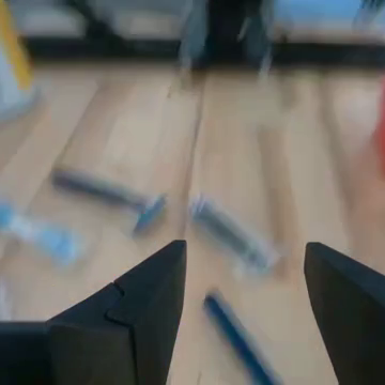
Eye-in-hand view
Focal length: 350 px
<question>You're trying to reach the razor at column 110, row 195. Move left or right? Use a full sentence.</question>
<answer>Compared with the jaws, the razor at column 110, row 195 is off to the left.</answer>
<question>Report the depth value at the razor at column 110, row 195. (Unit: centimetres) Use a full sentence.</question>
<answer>The razor at column 110, row 195 has a depth from the camera of 30.2 cm.</answer>
